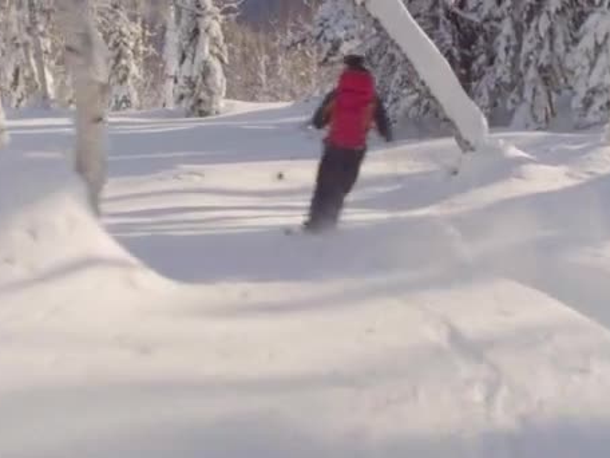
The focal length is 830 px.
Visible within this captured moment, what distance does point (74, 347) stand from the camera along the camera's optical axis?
4.21 m

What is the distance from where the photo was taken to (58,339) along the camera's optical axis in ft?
13.9

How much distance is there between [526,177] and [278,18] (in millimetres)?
57075

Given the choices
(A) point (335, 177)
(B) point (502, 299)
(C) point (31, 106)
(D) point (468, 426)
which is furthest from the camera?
(C) point (31, 106)

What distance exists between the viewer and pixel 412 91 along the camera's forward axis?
62.2ft

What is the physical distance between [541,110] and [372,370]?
50.2 feet

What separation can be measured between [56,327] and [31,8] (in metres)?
28.1

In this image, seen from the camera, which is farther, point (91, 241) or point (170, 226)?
point (170, 226)

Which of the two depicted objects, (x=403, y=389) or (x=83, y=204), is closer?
(x=403, y=389)

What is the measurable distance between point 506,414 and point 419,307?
174cm

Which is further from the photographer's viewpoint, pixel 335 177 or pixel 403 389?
pixel 335 177

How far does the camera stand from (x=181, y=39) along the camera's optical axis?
29.2m

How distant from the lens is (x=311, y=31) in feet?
76.6

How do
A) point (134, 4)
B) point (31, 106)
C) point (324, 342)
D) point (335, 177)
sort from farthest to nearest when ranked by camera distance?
point (31, 106)
point (134, 4)
point (335, 177)
point (324, 342)

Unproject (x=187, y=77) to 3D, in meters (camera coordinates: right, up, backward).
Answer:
(-4.03, 5.22, -28.39)

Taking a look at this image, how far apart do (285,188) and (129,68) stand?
88.8ft

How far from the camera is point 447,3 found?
18.0 m

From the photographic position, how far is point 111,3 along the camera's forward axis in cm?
1033

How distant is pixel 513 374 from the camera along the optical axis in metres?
4.59

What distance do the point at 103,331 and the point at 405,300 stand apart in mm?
2342

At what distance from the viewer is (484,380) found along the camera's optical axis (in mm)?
4505

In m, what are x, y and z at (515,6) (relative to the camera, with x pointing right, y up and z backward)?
(4.66, 4.93, -18.29)

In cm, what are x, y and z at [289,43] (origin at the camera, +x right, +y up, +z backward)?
(-47, 560, -2494)
